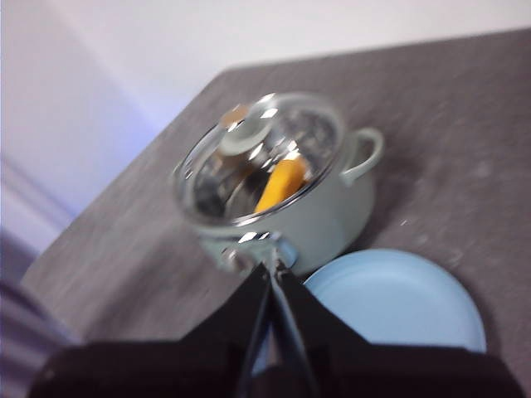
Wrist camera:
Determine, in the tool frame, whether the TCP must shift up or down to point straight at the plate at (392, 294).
down

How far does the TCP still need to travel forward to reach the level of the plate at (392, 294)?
229 mm

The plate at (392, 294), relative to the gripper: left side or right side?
right

